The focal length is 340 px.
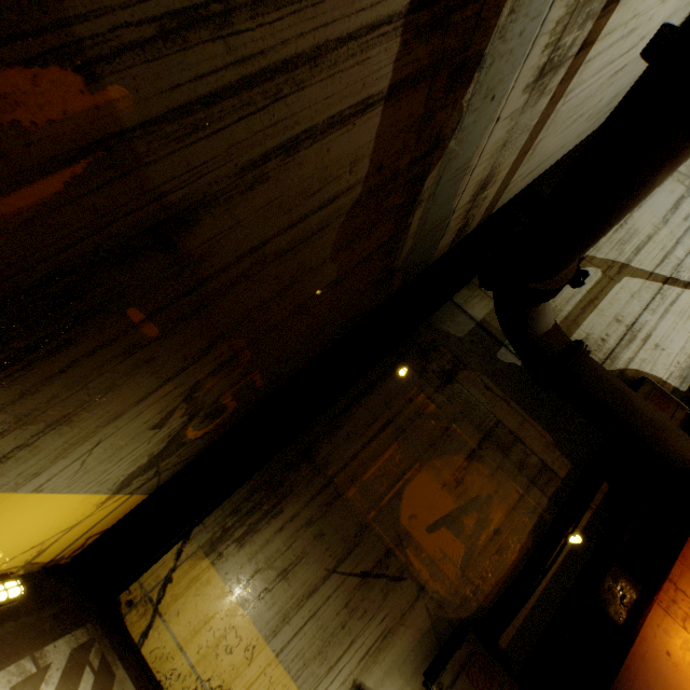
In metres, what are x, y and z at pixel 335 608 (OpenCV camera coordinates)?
(-0.08, 2.44, 3.19)

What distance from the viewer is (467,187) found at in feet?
11.3

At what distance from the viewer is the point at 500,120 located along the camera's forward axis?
2.85 metres

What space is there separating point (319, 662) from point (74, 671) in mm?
1841

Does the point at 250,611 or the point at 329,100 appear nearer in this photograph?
the point at 329,100

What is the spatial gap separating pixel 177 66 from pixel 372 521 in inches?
145

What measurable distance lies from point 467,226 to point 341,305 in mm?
2395

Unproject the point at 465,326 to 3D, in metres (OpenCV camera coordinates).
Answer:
(1.57, -0.25, 4.50)

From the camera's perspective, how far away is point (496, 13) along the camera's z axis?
1821 millimetres

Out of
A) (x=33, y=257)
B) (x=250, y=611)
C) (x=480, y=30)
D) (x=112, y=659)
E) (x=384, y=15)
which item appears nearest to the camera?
(x=33, y=257)

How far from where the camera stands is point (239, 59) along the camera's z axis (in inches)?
42.6

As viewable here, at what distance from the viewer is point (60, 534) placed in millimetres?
2539

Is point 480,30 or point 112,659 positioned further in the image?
point 112,659

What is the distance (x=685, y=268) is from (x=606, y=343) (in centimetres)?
208

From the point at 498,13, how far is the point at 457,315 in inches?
123

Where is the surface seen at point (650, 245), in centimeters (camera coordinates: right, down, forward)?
(470, -153, 530)

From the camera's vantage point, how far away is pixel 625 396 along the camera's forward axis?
339 cm

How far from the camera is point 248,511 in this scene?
136 inches

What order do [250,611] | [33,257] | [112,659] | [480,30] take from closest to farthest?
[33,257], [480,30], [112,659], [250,611]

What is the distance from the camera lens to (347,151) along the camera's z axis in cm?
176

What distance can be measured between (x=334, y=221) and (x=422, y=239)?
1.73 m

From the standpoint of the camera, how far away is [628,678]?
3.13 metres

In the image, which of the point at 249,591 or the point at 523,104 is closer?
the point at 523,104
